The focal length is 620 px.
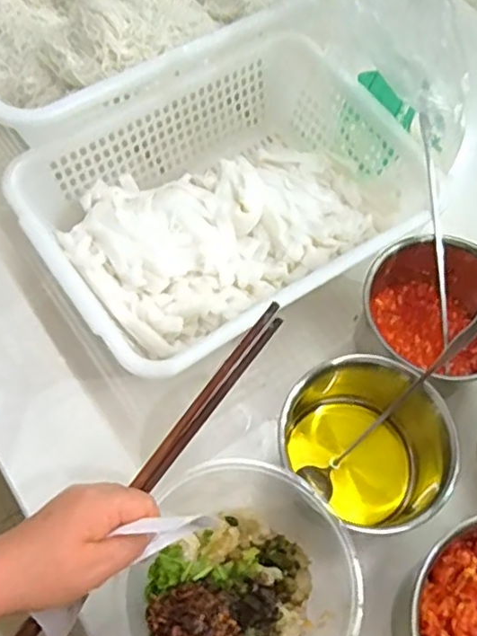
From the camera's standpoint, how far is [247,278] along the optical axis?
0.572 meters

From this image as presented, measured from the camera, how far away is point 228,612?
0.455 meters

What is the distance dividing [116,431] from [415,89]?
0.410m

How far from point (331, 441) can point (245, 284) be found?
165 millimetres

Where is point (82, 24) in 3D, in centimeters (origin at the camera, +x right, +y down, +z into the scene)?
(-16.2, -30.4, 64.5)

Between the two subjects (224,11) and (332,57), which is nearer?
(332,57)

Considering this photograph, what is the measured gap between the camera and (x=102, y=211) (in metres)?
0.608

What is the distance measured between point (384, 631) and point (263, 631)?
11.5 cm

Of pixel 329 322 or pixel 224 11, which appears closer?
pixel 329 322

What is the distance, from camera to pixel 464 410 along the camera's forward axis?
0.598 meters

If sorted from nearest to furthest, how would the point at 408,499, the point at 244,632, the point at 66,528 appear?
the point at 66,528, the point at 244,632, the point at 408,499

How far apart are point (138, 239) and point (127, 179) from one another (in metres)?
0.104

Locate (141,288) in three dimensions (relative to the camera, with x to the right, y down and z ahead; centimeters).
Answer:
(-8.6, -2.6, 55.3)

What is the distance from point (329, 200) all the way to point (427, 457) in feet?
0.892

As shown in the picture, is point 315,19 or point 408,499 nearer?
point 408,499

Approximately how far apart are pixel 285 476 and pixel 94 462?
0.624 feet

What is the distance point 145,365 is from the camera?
1.622 feet

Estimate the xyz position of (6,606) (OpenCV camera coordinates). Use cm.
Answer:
(-13.7, 17.0, 36.7)

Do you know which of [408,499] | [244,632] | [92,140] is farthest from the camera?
[92,140]

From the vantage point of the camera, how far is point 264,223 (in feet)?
2.027

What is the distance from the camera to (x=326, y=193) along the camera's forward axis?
65.5 centimetres

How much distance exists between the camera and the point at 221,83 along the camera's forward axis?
649 mm

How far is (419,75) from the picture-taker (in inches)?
20.95
